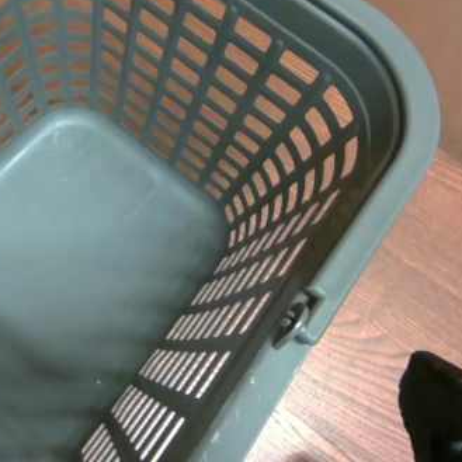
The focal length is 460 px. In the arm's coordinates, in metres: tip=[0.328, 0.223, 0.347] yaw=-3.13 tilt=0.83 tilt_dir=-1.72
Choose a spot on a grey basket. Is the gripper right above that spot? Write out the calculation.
Grey basket: at (347, 124)
Where the gripper would land: (113, 380)
Error right in the picture ≈ 0.121 m
Error up in the picture ≈ 0.142 m
Picture right, in the arm's axes = (cos(yaw), sin(yaw)) = (cos(-3.13), sin(-3.13)) = (-1.000, -0.012)
Picture up, in the arm's axes = (-sin(yaw), cos(yaw)) = (0.012, -1.000)
Move = error right · picture right + error up · picture up = 0.121 · (-1.000, -0.012) + 0.142 · (0.012, -1.000) = (-0.119, -0.143) m
New position = tip + move = (0.328, 0.223) + (-0.119, -0.143) = (0.209, 0.080) m
Length of the move = √((-0.119)² + (-0.143)²) = 0.186 m
Lined up (within 0.02 m)? 0.186 ≥ 0.02, so no
